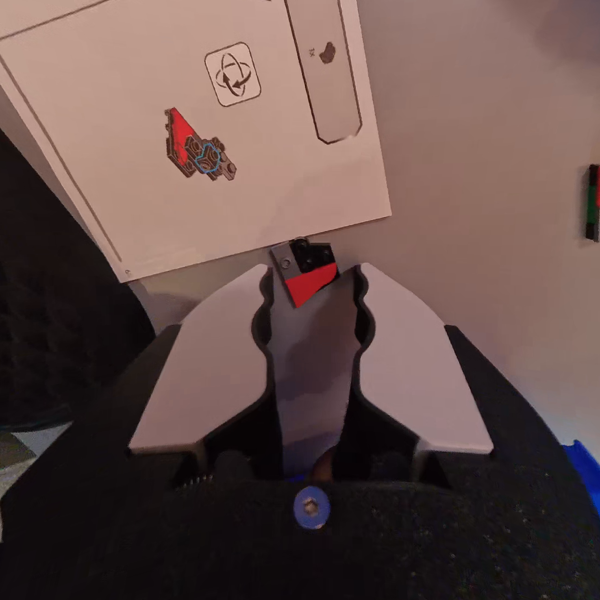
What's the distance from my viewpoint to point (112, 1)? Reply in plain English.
Depth: 103 millimeters.

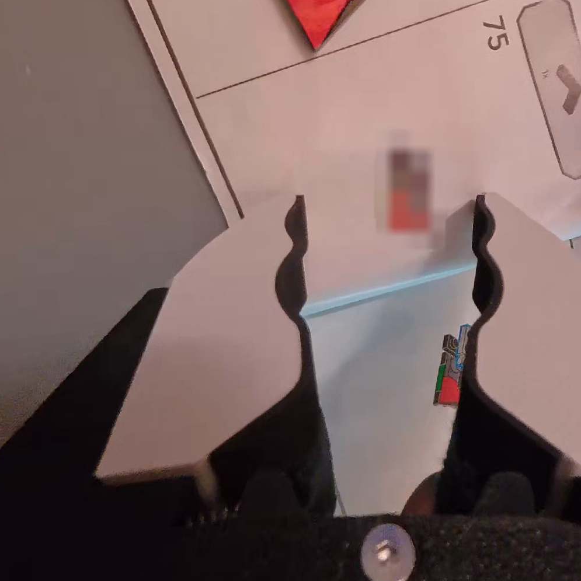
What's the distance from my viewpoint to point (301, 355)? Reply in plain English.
Depth: 81 millimeters.

